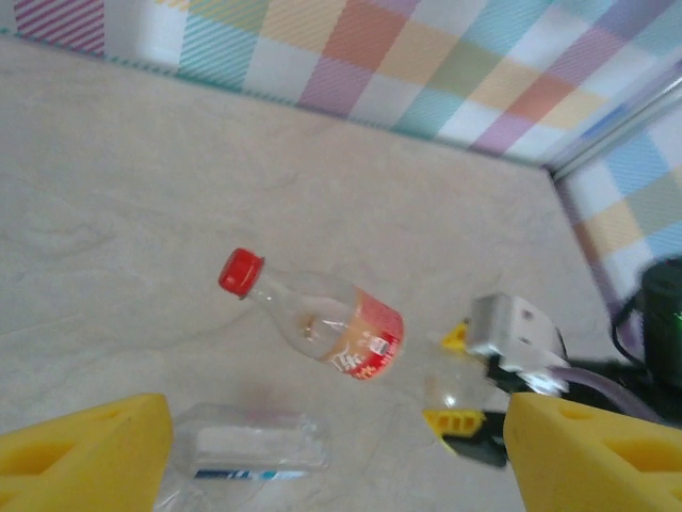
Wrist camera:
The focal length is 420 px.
Measured from the fingertips, the red cap is 18.7 cm away.
Along where the gripper points, the separation between its tips and the bottle at pixel (327, 319) is 16.6 cm.
The off-center distance of the bottle at pixel (327, 319) from the gripper centerline is 0.5 cm to the left.
